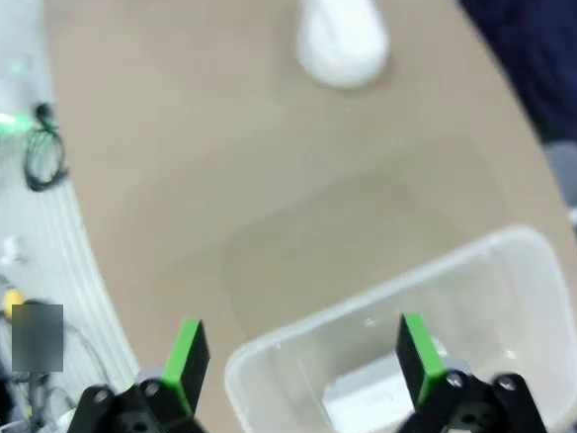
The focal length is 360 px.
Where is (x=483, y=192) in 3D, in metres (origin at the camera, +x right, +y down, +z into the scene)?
(0.222, -0.029, 0.369)

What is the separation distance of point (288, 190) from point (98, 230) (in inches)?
10.93

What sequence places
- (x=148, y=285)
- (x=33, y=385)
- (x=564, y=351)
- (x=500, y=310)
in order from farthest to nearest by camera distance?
(x=33, y=385) > (x=148, y=285) > (x=500, y=310) > (x=564, y=351)

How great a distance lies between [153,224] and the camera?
0.444m

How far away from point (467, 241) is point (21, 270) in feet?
2.863

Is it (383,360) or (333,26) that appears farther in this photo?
(383,360)

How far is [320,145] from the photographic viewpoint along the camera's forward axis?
1.334 ft

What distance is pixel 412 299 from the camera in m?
0.384

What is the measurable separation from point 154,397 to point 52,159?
2.429 feet

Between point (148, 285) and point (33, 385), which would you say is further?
point (33, 385)

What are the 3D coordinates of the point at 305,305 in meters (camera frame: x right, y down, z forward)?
(0.019, 0.102, 0.402)

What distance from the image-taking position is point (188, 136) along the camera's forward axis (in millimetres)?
439

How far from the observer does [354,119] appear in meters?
0.400

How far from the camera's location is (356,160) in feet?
1.308

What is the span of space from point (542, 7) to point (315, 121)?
355 millimetres

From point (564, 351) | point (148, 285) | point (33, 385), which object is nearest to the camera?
point (564, 351)

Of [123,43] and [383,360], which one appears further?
[123,43]

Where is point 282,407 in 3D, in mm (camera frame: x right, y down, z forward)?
(-9, 235, 402)

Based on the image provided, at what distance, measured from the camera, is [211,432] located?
41.7cm

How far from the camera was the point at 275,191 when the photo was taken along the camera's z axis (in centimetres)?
41.5

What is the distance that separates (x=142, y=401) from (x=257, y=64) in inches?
16.31

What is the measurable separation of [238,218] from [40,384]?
25.41 inches

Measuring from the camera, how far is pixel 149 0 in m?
0.462
